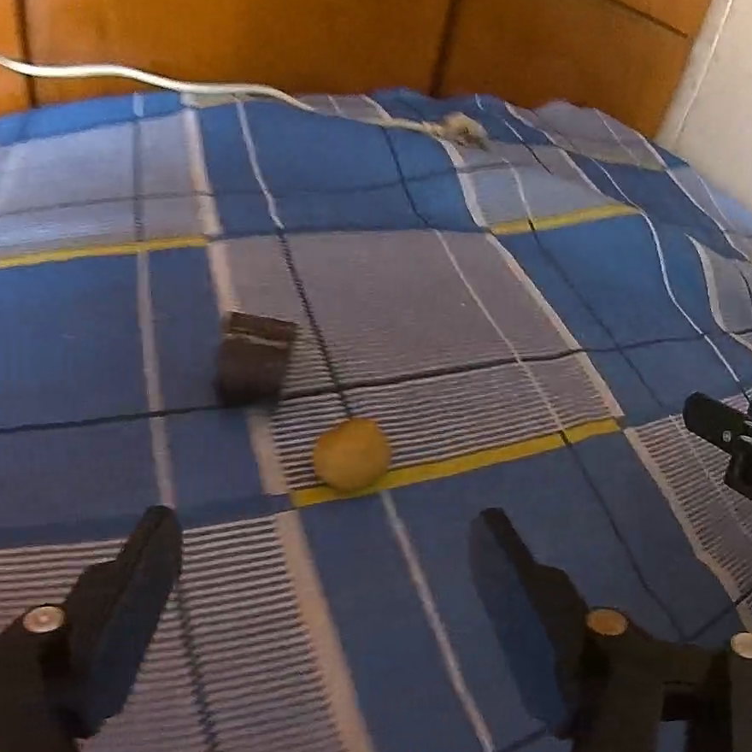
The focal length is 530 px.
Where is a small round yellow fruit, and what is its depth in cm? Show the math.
Position in the image: (351, 455)
Edges: (317, 478), (386, 438)
Size in the image = √((386 − 317)² + (478 − 438)²) = 80 px
Physical size ≈ 2.9 cm
Distance = focal length × physical size ÷ size in the image = 530 × 2.9 ÷ 80 = 19.2 cm
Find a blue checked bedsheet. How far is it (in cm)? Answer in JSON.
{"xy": [55, 326], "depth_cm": 22.3}
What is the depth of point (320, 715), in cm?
13.6
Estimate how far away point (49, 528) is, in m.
0.164
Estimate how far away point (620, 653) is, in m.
0.064
